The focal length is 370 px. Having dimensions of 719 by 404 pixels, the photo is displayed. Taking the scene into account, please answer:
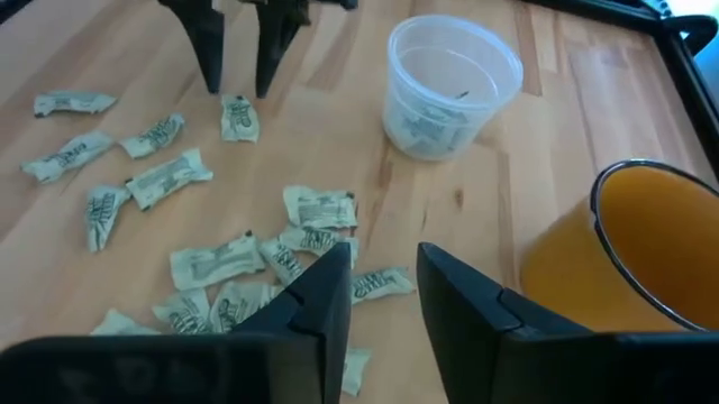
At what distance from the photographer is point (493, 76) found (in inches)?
11.96

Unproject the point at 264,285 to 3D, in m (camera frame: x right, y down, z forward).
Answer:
(-0.061, 0.056, 0.243)

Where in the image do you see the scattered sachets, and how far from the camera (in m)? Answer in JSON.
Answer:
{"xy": [320, 208], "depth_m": 0.275}

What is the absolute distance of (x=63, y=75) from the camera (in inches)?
12.50

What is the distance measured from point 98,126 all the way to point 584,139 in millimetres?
456

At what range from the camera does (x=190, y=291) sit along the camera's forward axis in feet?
0.768

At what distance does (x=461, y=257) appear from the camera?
28.4 centimetres

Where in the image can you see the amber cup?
[629, 264]

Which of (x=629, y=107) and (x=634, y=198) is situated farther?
(x=629, y=107)

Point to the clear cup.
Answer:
[451, 83]

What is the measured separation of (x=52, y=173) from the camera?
25.6cm

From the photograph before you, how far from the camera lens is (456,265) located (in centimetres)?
8.7

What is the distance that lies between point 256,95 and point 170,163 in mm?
89

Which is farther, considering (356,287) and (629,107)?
(629,107)

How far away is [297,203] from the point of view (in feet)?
0.894

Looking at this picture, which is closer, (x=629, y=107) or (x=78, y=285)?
(x=78, y=285)

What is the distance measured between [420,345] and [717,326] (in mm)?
167

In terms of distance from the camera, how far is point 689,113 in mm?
429

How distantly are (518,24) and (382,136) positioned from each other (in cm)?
29.4

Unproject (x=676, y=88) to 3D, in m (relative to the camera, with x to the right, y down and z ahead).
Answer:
(0.403, -0.142, 0.456)
